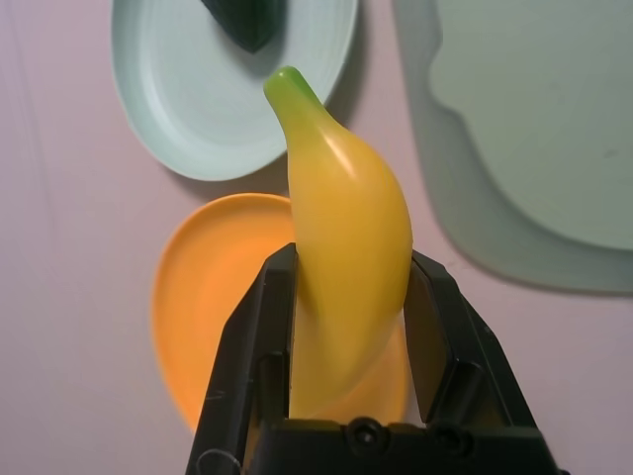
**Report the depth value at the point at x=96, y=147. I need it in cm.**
34.5

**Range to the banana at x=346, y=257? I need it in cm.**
10.9

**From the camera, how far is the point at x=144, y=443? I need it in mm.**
365

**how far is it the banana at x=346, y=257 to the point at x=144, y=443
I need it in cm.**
36.0

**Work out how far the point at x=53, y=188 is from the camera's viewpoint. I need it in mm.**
387

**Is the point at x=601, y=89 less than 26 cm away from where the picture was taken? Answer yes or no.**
Yes

